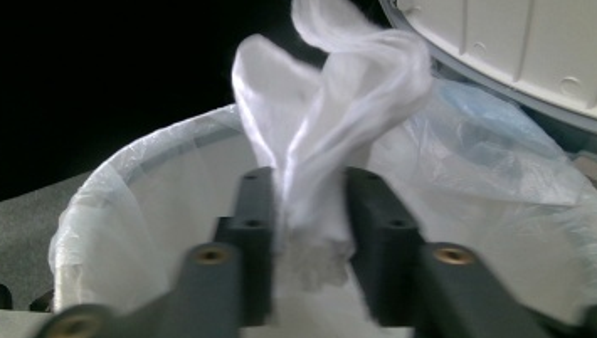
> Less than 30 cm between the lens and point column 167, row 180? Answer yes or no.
Yes
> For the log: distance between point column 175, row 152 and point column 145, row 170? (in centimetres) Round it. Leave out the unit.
2
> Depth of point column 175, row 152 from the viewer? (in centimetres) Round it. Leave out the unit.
21
